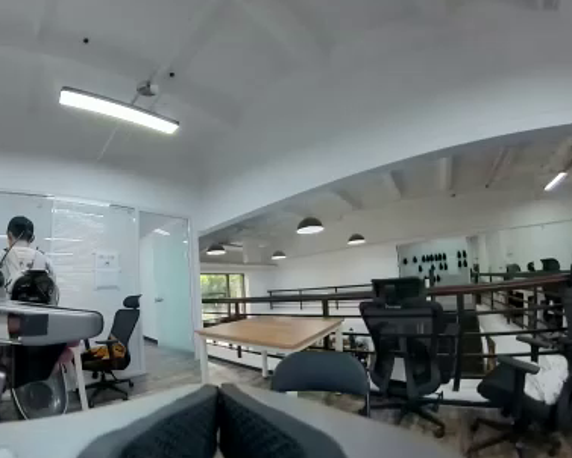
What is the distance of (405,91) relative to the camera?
7.241 ft

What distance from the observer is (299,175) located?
2784mm

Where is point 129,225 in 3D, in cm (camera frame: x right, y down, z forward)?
(-212.9, -12.4, 268.9)

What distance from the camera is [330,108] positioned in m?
2.67

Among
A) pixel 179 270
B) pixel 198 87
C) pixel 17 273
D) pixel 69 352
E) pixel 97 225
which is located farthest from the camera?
pixel 179 270

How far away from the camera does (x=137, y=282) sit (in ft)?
8.37

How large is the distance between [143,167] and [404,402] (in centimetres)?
408.9

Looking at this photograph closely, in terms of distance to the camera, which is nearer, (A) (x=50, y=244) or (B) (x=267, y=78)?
(A) (x=50, y=244)

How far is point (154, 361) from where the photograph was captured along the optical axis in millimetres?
2723

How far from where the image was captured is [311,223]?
14.415ft

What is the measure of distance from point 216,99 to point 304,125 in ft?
4.21

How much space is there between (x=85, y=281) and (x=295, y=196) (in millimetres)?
2763

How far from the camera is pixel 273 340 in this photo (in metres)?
1.42

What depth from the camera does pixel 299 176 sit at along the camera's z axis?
2780mm

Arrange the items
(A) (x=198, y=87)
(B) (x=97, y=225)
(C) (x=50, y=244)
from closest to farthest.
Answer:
(C) (x=50, y=244), (B) (x=97, y=225), (A) (x=198, y=87)

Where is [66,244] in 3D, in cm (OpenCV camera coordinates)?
(-253.9, 7.9, 189.0)

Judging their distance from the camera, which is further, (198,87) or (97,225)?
(198,87)

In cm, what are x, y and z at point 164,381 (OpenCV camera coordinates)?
(-139.9, 184.6, 209.4)

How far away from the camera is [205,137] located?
3552 mm

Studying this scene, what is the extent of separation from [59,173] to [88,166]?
0.42 m

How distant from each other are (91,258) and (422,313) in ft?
10.72

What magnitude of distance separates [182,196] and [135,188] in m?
0.81

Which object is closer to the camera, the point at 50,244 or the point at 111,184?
the point at 50,244
